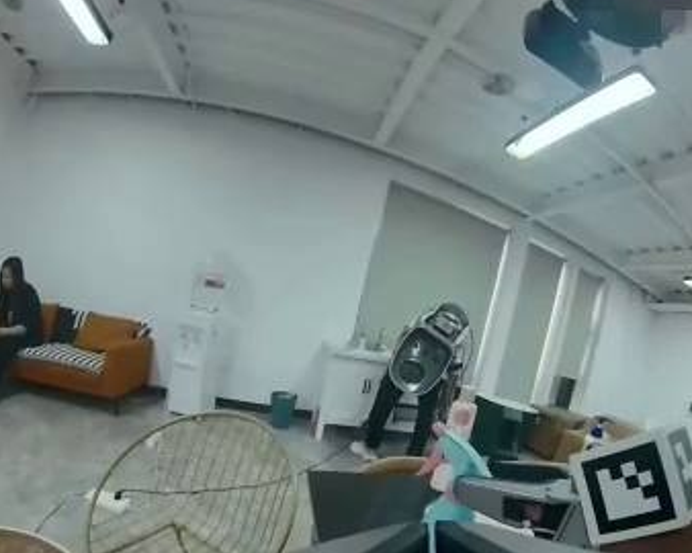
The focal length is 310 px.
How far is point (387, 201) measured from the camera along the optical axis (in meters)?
3.164

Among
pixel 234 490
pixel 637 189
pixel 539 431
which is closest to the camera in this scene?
pixel 234 490

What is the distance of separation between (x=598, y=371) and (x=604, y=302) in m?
1.033

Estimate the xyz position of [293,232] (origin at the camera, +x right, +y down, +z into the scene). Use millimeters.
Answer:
(-473, -403, 2950)

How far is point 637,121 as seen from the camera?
1.526 meters

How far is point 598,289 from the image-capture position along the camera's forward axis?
351.5 centimetres

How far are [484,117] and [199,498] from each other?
124.94 inches

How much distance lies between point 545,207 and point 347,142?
2140 mm

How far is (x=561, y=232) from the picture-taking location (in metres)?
3.136

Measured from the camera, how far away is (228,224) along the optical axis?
2.871m

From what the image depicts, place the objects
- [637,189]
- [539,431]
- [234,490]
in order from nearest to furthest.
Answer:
[234,490], [637,189], [539,431]

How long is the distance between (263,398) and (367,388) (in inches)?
40.19

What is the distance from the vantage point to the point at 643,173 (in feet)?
5.969

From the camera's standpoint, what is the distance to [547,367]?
10.697 feet

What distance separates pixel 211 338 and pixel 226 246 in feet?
2.738

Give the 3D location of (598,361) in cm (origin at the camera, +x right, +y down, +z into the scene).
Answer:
(352.3, 102.8, 330.6)

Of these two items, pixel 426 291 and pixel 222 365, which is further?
pixel 426 291

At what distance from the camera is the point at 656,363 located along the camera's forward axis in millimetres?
3150

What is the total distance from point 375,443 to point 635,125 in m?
3.059

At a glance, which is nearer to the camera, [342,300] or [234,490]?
[234,490]

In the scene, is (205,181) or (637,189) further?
(205,181)

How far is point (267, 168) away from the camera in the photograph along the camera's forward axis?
2.962 m

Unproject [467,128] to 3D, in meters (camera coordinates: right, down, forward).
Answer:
(0.964, -1.320, 2.523)
